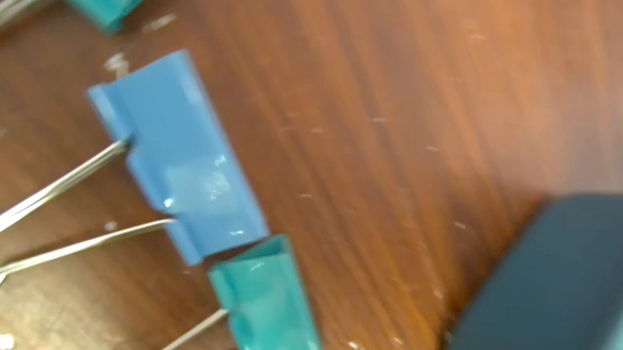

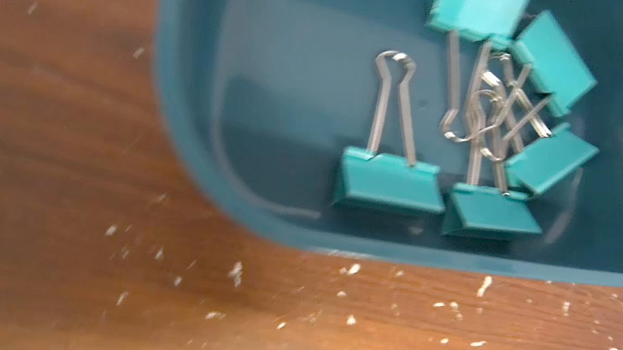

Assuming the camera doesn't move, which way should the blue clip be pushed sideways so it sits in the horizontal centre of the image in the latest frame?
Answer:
left
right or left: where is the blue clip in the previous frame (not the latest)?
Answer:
left
